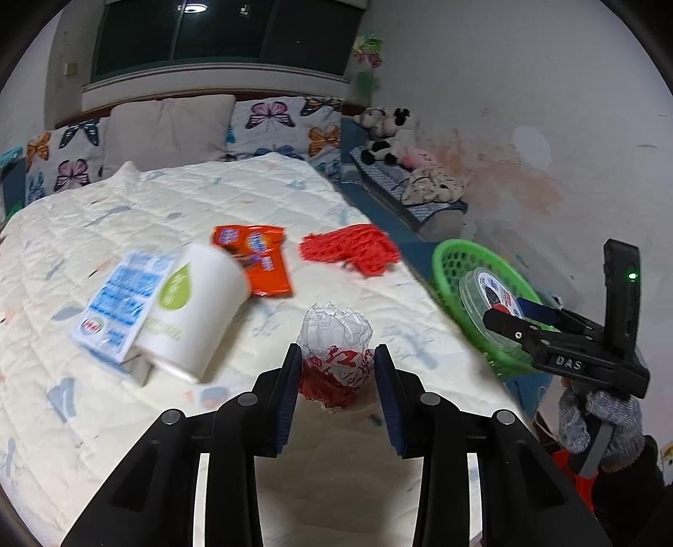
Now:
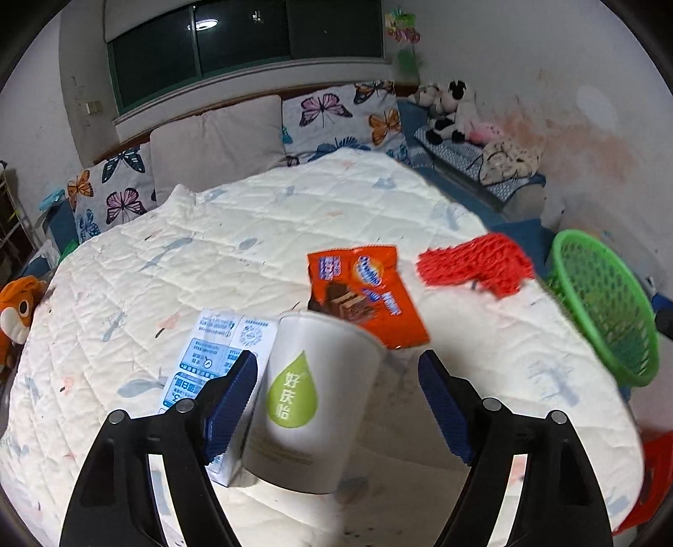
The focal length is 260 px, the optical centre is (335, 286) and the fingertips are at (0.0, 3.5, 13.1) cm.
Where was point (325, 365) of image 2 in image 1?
[202, 274]
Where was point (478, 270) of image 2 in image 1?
[345, 249]
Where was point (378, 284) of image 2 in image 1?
[263, 252]
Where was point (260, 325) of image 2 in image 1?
[168, 259]
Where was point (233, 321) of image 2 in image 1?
[150, 255]
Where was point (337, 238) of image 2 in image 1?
[242, 220]
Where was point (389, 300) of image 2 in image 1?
[267, 261]
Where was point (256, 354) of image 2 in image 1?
[161, 277]
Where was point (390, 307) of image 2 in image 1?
[265, 265]
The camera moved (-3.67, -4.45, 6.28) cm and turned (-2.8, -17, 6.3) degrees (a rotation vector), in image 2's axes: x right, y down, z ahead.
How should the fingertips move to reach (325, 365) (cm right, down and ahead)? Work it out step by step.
Match in image 1: (202, 274)
Lens distortion: small
With the camera's turn undone = (202, 274) rotated by (2.8, 17, -6.3) degrees = (287, 272)
Parallax in y = 272 − 365 = -93 px
Pixels from centre = 272 − 286 = -14 px
Depth = (focal length × move down − pixels from centre × move ahead) / parallax = (260 × (-4.45) − (-14) × 6.28) / (-93) = (-1157 − (-87.92)) / (-93) = -1069.08 / (-93) = 11.5 cm
Right of the camera = (x − centre x) × depth / focal length = (325 − 335) × 11.5 / 260 = -0.4 cm
Down from the camera = (y − centre y) × depth / focal length = (365 − 286) × 11.5 / 260 = 3.5 cm
From the fingertips = (right, down, depth) − fingertips = (-0.4, 3.5, 11.5) − (0.0, 3.5, 13.1) = (-0.4, 0.0, -1.6) cm
Between the fingers? yes
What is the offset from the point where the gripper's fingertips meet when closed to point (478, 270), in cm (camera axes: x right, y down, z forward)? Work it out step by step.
Match in image 1: (345, 249)
Lens distortion: too large to triangulate
Estimated depth ≈ 19.9 cm
Right of the camera ≈ 12.3 cm
Down from the camera ≈ -1.4 cm
From the fingertips = (right, down, depth) − fingertips = (12.3, -1.4, 19.9) − (0.0, 3.5, 13.1) = (12.3, -4.9, 6.8) cm
Between the fingers? no
